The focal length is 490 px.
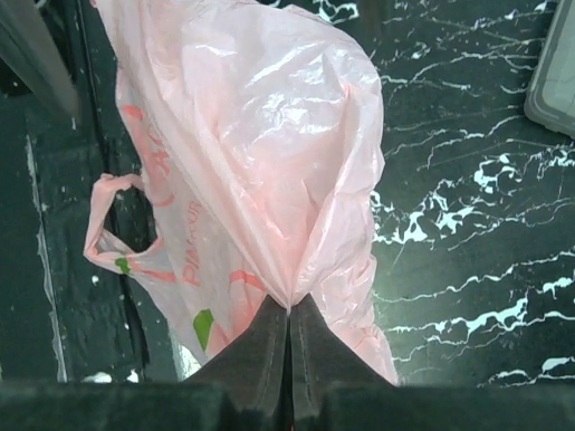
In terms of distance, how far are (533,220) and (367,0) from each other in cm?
37.9

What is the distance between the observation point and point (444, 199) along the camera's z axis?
455mm

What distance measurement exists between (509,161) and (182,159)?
40.5 centimetres

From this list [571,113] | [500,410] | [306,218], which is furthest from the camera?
[571,113]

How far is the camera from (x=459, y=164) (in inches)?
18.10

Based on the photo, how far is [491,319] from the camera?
43.7 centimetres

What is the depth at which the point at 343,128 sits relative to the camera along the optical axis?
13.7 cm

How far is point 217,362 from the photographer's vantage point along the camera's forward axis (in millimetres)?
88

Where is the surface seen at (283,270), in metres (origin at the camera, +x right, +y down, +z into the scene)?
(-0.001, 0.015, 0.127)

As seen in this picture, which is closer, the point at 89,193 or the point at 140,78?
the point at 140,78

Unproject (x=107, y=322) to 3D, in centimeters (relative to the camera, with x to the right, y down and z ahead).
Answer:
(-16.3, 9.7, 43.8)

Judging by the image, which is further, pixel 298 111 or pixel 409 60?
pixel 409 60

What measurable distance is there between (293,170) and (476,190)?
365 mm

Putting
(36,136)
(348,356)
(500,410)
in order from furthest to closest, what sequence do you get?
1. (36,136)
2. (348,356)
3. (500,410)

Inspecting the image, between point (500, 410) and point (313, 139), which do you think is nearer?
point (500, 410)

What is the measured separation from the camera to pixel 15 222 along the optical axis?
1.474ft

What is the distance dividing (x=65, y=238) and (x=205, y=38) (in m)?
0.36

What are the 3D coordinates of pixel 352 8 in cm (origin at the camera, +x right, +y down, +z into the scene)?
(6.4, -20.4, 48.4)

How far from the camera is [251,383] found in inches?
3.05

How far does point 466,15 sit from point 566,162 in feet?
0.57

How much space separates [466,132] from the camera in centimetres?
46.5

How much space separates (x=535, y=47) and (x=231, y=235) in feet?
1.53

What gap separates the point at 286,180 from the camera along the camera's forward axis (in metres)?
0.14
